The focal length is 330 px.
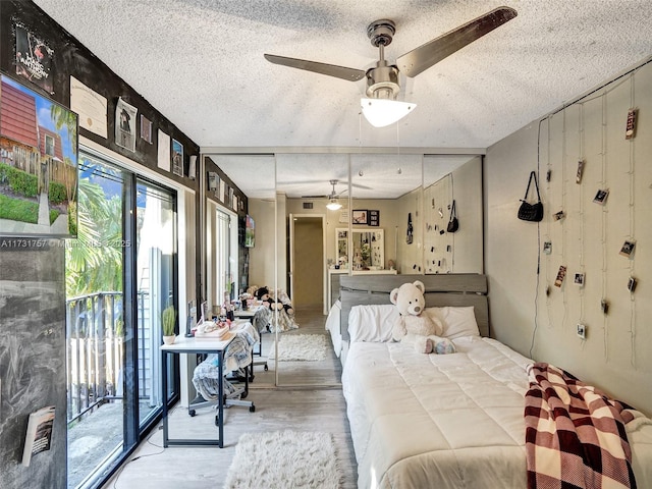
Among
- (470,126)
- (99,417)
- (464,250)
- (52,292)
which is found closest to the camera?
(52,292)

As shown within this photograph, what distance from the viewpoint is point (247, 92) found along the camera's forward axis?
214cm

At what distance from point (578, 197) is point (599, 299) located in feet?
2.25

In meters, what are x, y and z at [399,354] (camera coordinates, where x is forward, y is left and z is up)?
(2.65, -0.59, -0.88)

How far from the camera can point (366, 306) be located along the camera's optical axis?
319cm

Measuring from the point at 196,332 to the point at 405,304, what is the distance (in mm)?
1825

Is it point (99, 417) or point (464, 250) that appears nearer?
point (99, 417)

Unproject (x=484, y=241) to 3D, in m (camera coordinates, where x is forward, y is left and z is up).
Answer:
(3.43, -1.65, 0.03)

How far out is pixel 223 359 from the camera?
2.49 metres

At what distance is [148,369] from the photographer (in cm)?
274

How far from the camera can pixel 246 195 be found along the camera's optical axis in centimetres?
409

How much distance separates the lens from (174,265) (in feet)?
9.73

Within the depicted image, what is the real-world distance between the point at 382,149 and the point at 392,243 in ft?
3.40

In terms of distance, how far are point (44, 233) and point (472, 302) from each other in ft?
10.9

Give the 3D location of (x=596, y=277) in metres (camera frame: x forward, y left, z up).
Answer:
(2.08, -1.71, -0.21)

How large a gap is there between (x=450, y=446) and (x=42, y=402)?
179 cm

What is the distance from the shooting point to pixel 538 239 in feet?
8.59

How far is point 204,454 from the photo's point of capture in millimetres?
2264

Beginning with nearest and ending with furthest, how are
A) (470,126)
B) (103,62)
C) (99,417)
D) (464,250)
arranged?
(103,62) → (99,417) → (470,126) → (464,250)

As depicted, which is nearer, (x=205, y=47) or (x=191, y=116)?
(x=205, y=47)

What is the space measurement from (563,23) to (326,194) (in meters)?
2.63

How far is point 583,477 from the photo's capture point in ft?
4.40
